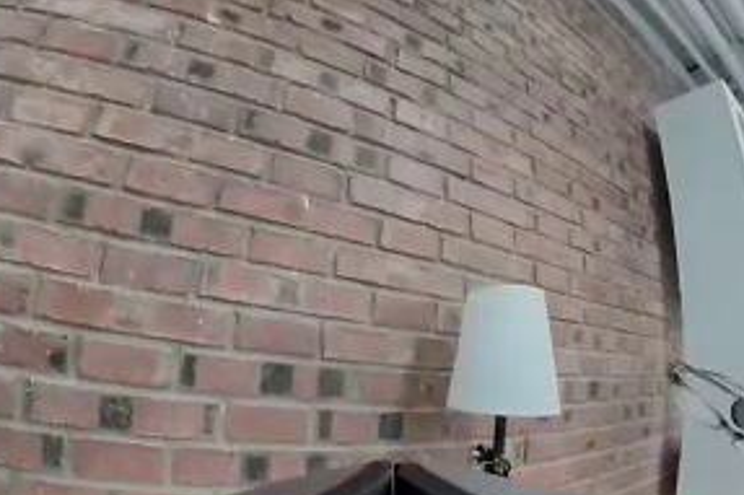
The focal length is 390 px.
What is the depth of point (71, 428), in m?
0.361
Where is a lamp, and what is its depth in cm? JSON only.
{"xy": [501, 364], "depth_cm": 47.8}
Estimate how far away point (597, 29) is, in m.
1.176
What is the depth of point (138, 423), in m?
0.401
